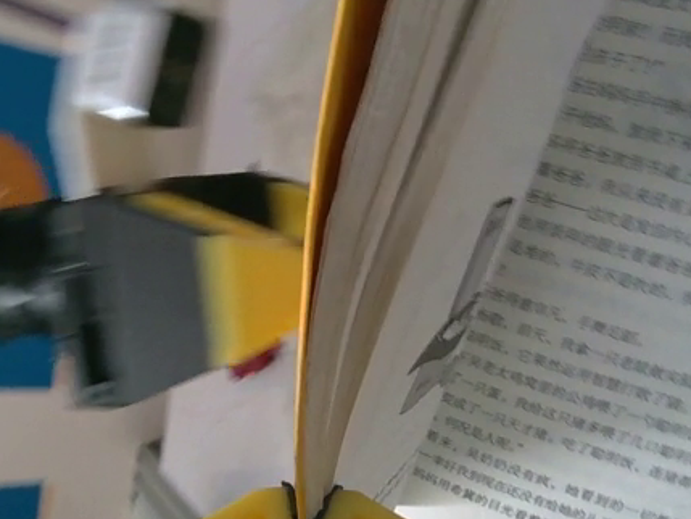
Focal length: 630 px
<question>Point (300,161) is how far from point (210,279) (metres)?</question>
<answer>0.437 m</answer>
<question>Point (168,384) is how far from point (261,466) (metres)?</question>
<answer>0.443 m</answer>
<question>Point (100,158) is how far from point (252,265) (metres)?</question>
<answer>0.100 m</answer>
<question>Which one is closer up, point (300,161) or point (252,265)?</question>
<answer>point (252,265)</answer>
